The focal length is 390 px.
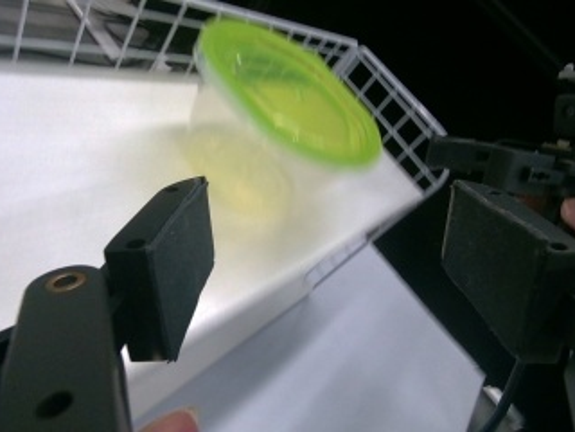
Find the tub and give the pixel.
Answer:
(286, 89)

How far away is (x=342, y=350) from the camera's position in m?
0.462

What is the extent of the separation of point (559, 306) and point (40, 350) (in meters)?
0.089

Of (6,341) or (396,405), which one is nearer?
(6,341)

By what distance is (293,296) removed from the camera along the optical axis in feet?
1.477

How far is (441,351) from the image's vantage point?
0.564 metres

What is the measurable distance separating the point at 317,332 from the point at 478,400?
29.0 centimetres

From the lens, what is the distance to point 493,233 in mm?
85

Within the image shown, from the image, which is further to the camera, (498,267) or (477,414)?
(477,414)

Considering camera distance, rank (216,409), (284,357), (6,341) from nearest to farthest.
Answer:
(6,341), (216,409), (284,357)

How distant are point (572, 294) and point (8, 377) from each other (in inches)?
3.63

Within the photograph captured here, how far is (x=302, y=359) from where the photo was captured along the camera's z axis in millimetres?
422

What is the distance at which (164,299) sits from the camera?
0.078 metres

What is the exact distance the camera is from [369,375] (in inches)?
18.13

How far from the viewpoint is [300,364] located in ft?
1.363

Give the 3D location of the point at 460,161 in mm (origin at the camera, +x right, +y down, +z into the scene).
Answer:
(127, -40, 281)

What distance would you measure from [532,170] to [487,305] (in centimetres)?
17.6

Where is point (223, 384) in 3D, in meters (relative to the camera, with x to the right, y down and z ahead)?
(-0.058, 0.153, 0.357)
